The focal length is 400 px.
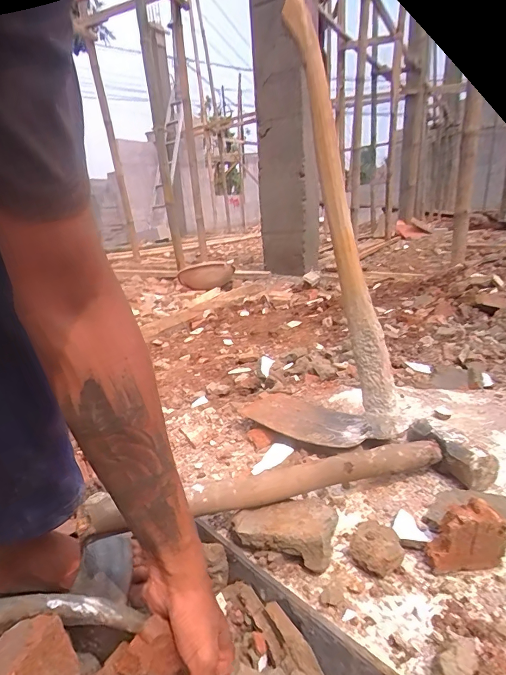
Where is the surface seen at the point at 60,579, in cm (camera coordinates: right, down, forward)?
(-22.8, 28.7, 45.0)

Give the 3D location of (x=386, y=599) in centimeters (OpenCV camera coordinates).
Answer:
(13.2, 26.1, 38.7)

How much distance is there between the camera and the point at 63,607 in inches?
14.02

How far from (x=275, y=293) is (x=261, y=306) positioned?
0.357m

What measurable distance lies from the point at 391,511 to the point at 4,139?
21.12 inches

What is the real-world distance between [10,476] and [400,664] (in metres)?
0.401

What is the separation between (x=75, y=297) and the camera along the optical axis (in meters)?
0.285

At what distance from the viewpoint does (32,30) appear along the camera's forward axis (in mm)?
199

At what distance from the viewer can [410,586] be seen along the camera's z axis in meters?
0.401

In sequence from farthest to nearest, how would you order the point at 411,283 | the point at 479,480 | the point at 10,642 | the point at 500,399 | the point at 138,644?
the point at 411,283 > the point at 500,399 > the point at 479,480 > the point at 138,644 > the point at 10,642

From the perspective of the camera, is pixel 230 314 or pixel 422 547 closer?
pixel 422 547

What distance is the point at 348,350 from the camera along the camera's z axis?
1.137 meters

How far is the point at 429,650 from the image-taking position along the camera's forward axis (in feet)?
1.097

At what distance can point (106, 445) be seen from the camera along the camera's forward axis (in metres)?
0.318

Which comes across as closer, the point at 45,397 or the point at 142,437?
the point at 142,437

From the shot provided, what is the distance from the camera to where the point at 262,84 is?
2484 mm

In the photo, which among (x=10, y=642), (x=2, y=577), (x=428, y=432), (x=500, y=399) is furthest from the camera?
(x=500, y=399)

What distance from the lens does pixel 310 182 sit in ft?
8.482

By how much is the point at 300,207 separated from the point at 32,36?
8.435 ft

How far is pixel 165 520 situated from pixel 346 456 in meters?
0.279

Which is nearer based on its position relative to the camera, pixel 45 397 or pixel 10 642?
pixel 10 642

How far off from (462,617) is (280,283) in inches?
95.51

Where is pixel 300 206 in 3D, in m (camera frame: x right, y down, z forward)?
(0.297, -0.829, 2.635)
